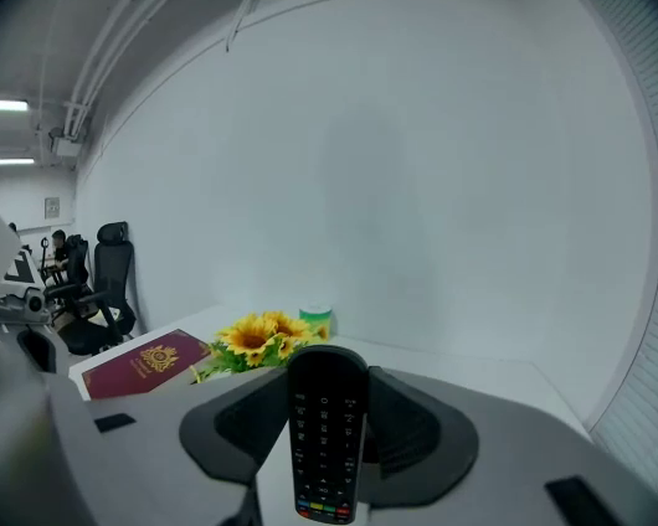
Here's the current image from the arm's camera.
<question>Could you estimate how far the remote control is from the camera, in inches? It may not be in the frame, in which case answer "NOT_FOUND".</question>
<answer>3 inches</answer>
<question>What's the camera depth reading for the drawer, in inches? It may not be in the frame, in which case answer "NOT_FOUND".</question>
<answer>NOT_FOUND</answer>
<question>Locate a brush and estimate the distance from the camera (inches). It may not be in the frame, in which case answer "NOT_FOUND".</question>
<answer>NOT_FOUND</answer>
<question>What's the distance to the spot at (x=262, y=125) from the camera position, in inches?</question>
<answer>22 inches</answer>
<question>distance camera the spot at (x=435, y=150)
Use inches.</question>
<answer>17 inches</answer>
